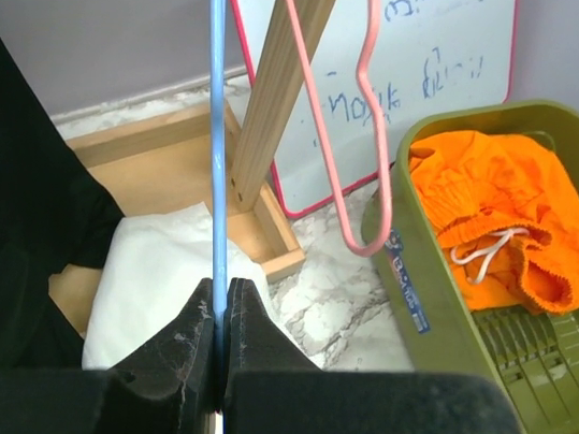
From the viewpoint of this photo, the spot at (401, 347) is 58.0 cm away.
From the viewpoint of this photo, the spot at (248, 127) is 48.0 cm away.
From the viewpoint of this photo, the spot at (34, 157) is 41.8 cm away.
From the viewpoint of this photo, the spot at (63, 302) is 49.0 cm away.
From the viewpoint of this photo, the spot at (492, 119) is 55.8 cm away.
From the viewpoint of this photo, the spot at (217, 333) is 10.2 cm away.
